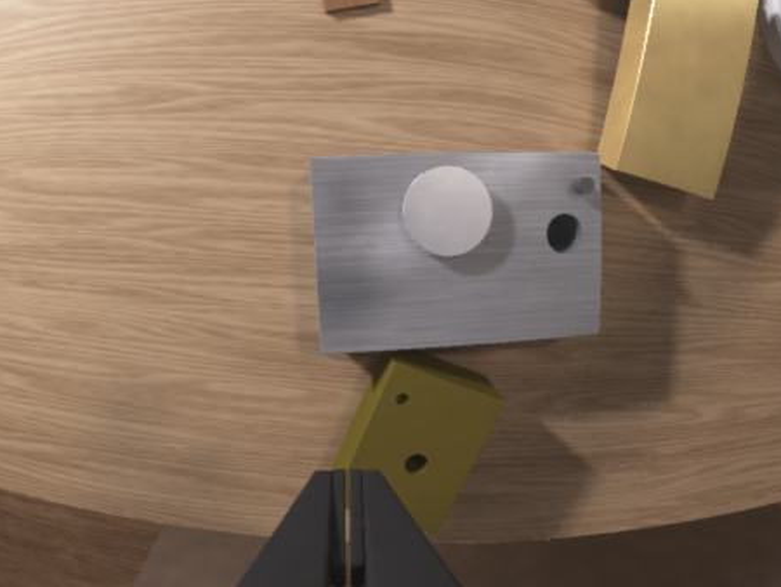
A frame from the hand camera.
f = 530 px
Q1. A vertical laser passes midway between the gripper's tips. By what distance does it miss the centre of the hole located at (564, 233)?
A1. About 11.6 cm.

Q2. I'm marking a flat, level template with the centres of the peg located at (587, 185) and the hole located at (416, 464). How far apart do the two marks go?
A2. About 16.3 cm.

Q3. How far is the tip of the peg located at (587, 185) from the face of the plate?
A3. About 0.9 cm.

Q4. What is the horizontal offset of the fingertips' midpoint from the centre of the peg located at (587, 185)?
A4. About 13.3 cm.

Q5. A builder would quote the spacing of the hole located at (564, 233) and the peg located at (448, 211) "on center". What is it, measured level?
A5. About 6.2 cm.

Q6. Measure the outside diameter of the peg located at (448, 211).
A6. About 4.1 cm.

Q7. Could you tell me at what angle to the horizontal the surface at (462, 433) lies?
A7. About 0 deg.

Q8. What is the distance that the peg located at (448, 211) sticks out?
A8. About 0.7 cm.

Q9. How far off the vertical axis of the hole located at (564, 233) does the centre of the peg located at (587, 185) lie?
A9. About 2.5 cm.

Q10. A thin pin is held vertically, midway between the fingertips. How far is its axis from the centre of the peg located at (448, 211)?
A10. About 6.9 cm.

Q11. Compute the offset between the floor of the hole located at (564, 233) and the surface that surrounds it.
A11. About 2.8 cm.

